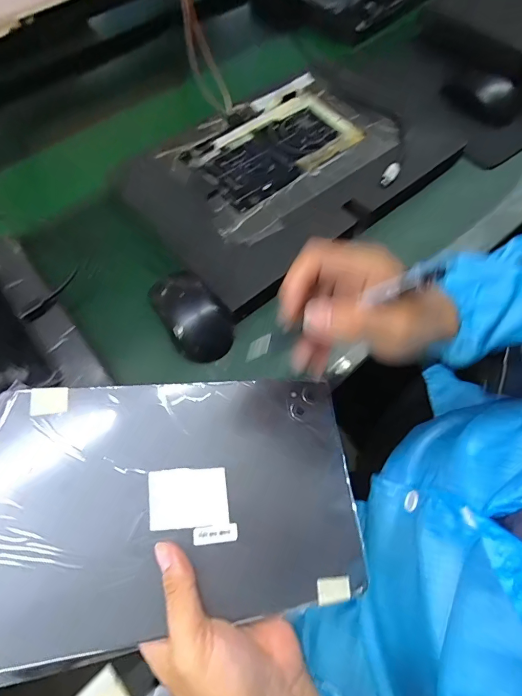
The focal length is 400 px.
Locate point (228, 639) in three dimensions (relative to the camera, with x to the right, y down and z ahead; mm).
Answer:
(-19, 172, 234)

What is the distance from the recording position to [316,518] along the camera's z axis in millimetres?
311

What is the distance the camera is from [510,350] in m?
0.329

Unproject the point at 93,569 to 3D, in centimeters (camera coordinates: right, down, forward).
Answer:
(-10.7, 14.2, 25.4)

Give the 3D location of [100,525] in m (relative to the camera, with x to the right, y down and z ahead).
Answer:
(-0.107, 0.119, 0.264)

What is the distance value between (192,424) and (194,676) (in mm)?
156

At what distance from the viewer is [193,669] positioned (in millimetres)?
218

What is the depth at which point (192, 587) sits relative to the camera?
24.5 centimetres

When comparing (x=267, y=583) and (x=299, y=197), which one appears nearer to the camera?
(x=267, y=583)

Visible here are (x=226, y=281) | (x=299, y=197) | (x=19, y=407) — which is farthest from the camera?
(x=299, y=197)

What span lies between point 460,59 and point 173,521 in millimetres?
692

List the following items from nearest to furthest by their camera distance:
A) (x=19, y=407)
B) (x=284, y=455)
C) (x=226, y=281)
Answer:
1. (x=19, y=407)
2. (x=284, y=455)
3. (x=226, y=281)

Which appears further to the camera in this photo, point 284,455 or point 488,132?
point 488,132

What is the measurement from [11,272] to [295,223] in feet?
1.002

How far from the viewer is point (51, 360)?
36.9 centimetres

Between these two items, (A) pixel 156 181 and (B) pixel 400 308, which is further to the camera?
(A) pixel 156 181

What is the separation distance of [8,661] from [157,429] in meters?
0.154

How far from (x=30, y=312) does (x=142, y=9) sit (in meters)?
0.595

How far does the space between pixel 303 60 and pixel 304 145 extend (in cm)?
41.9

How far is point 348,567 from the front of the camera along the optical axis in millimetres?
292

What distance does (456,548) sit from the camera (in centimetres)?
29.2

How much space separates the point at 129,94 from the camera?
2.553 feet

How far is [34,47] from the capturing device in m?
0.702
